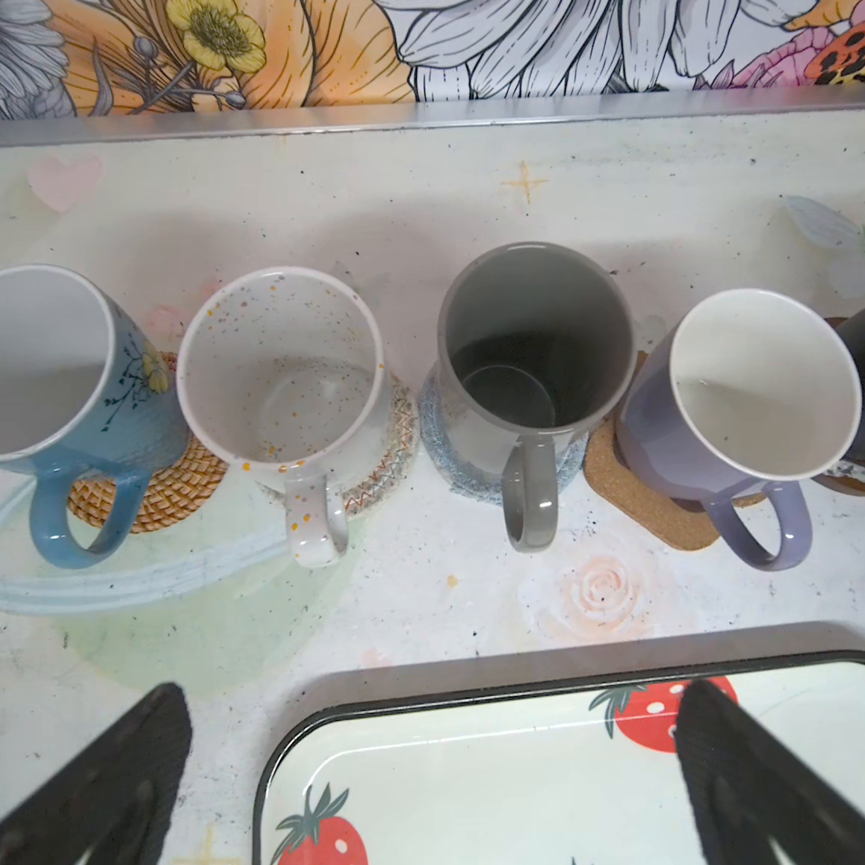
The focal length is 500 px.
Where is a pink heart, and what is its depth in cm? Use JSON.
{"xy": [63, 181], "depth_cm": 36.4}
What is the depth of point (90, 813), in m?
0.066
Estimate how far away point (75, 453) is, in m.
0.210
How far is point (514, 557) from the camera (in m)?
0.296
